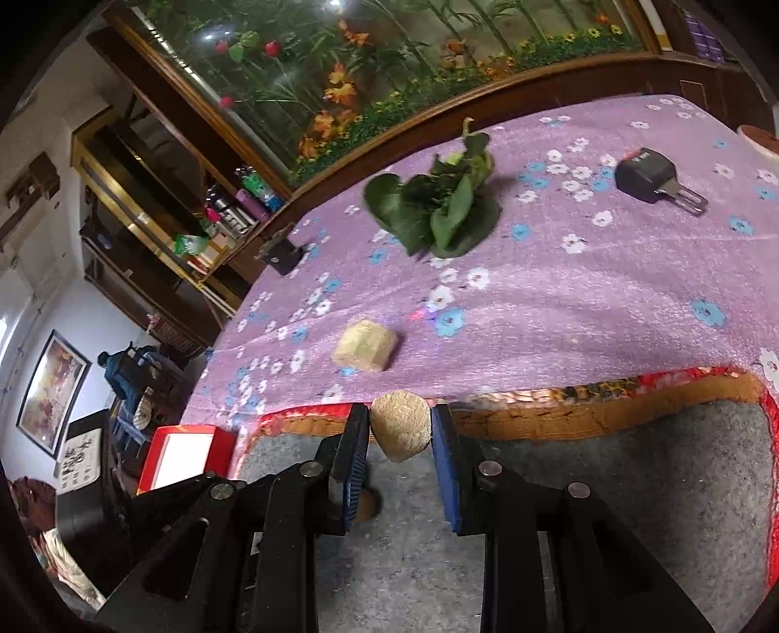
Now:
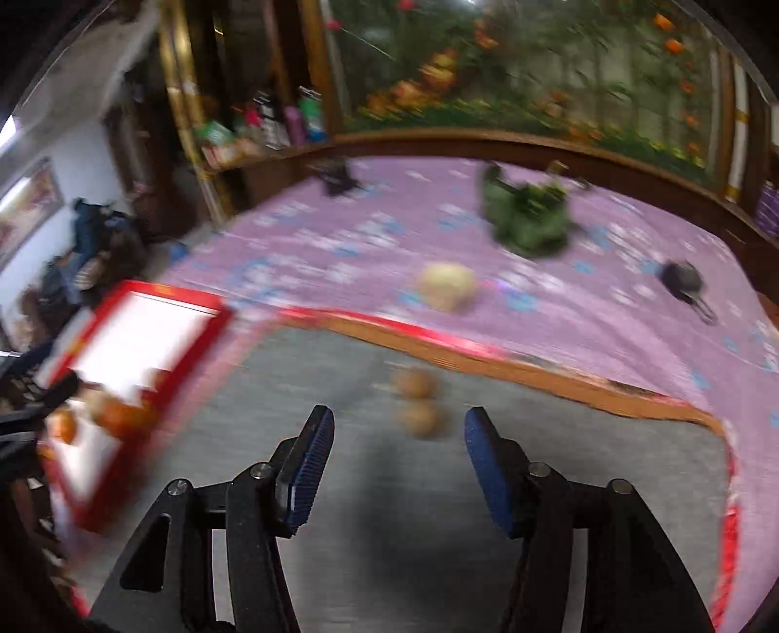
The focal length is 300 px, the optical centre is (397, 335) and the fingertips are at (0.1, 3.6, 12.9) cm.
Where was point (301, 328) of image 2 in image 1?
[269, 435]
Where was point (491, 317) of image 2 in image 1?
[421, 358]
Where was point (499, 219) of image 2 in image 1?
[403, 232]
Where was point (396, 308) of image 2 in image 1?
[332, 387]
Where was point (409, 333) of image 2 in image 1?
[340, 414]
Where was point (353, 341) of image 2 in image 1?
[302, 437]
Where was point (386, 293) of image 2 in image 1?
[325, 371]
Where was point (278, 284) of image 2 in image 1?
[255, 391]
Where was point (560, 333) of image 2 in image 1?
[496, 345]
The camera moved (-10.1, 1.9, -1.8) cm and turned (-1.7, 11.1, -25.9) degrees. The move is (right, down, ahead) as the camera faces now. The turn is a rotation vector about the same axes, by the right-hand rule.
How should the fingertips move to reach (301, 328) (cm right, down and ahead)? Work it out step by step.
Same point in image 1: (269, 435)
Lens distortion: too large to triangulate
Depth ≈ 22.3 cm
Right of the camera ≈ -7.4 cm
Down from the camera ≈ -0.5 cm
From the fingertips = (right, down, depth) - fingertips = (-7.4, -0.5, 22.3) - (0.1, 3.6, 12.9) = (-7.5, -4.1, 9.4) cm
Would the fingertips close on that exact spot? no
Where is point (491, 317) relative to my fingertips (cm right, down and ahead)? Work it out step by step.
Same point in image 1: (421, 358)
Lens distortion: small
With the camera's turn undone = (421, 358) rotated by (1.7, -11.1, 25.9) degrees = (354, 345)
Parallax in x = 354 - 491 = -137 px
Pixels from centre = 354 - 397 = -43 px
Depth = (focal length · move right - pixels from centre · move ahead) / parallax = (300 · (-10.1) - (-43) · (-1.8)) / (-137) = (-3030 - 77.4) / (-137) = -3107.4 / (-137) = 22.7 cm
Right of the camera ≈ 7.4 cm
Down from the camera ≈ -1.4 cm
From the fingertips = (right, down, depth) - fingertips = (7.4, -1.4, 22.7) - (0.1, 3.6, 12.9) = (7.3, -5.0, 9.8) cm
Would the fingertips close on that exact spot? no
